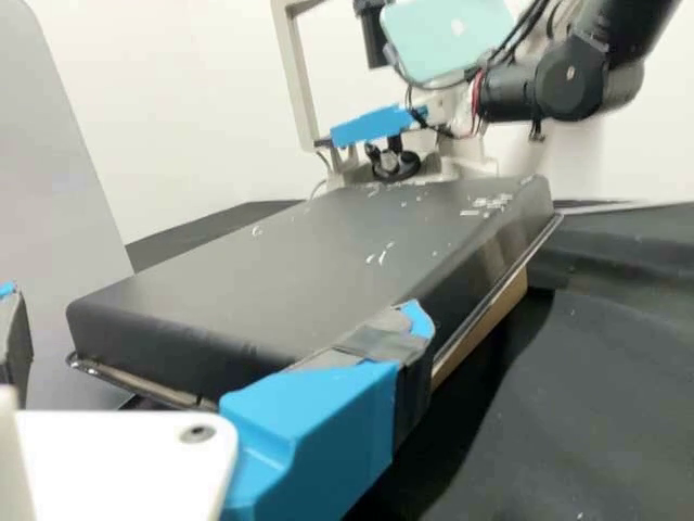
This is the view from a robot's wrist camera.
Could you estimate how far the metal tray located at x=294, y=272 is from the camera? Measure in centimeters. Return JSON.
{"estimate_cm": 34}
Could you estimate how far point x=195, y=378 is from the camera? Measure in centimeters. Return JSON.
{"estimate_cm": 28}
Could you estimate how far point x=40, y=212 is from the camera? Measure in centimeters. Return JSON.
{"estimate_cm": 37}
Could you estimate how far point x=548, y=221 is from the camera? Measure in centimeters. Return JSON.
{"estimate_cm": 46}
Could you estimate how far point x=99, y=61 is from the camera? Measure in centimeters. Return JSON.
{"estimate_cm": 102}
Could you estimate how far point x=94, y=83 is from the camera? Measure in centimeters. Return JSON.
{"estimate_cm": 101}
